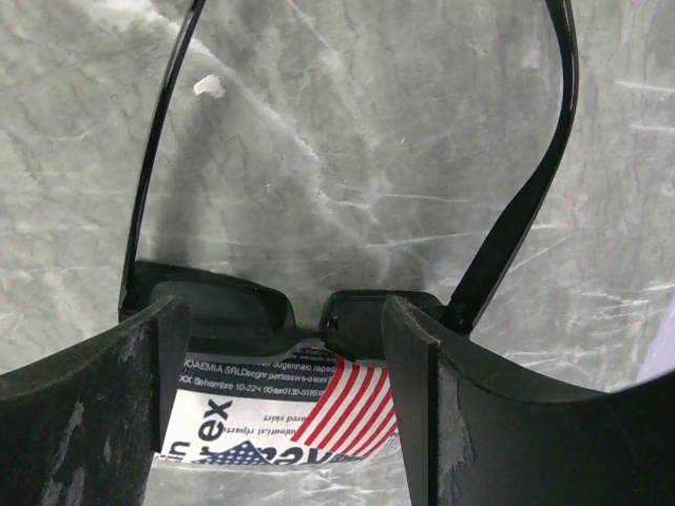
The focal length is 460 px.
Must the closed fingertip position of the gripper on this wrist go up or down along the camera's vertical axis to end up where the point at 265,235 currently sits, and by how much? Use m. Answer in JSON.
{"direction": "up", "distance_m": 0.025}

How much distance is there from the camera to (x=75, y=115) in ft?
0.453

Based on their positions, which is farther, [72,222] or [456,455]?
[72,222]

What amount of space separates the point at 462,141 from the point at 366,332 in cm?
9.3

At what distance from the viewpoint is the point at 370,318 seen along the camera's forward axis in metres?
0.215

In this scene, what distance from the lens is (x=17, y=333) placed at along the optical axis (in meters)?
0.174

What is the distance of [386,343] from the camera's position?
0.466 feet

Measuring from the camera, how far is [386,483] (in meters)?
0.336

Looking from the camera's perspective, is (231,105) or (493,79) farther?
(493,79)

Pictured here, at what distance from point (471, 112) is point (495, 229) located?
6.2cm

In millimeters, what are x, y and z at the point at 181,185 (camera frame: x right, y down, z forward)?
(-57, -25, 162)

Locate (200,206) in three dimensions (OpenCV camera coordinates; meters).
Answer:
(-0.052, -0.018, 0.169)

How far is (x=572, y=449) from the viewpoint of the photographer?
2.03 inches

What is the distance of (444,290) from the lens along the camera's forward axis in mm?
238

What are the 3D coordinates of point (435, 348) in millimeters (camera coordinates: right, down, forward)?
(20, 20, 98)

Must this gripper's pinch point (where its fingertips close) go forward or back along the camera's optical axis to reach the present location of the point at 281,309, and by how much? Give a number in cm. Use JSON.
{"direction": "forward", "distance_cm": 5.0}

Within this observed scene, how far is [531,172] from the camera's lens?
0.693 ft

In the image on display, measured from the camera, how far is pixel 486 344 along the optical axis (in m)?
0.277

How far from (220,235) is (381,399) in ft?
0.347

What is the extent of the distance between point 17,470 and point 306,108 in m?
0.135

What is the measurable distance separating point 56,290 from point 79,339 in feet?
0.089

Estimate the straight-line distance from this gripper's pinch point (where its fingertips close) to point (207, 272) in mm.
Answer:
54

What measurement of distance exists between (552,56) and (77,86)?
17.1 cm

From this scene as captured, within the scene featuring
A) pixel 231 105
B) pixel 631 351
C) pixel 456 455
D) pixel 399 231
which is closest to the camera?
pixel 456 455

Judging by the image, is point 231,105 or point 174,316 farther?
point 231,105

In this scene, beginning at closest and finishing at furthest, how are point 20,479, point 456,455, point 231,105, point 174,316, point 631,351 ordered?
point 20,479 < point 456,455 < point 174,316 < point 231,105 < point 631,351

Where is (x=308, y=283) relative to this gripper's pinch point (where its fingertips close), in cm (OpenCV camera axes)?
(0.4, -0.4, 5.8)
